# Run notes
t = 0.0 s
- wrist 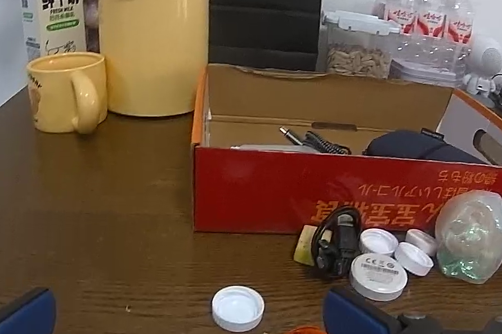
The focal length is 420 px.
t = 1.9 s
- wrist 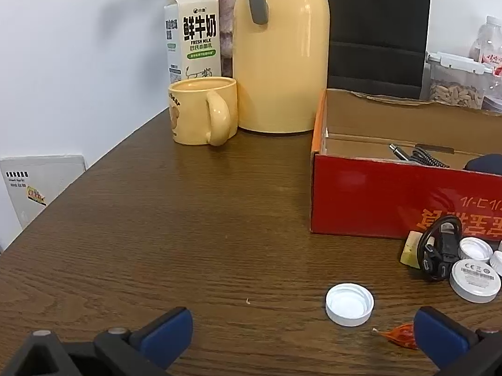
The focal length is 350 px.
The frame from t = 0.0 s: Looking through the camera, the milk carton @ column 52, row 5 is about 52.4cm away.
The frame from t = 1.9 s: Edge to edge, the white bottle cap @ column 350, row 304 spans 3.1cm.
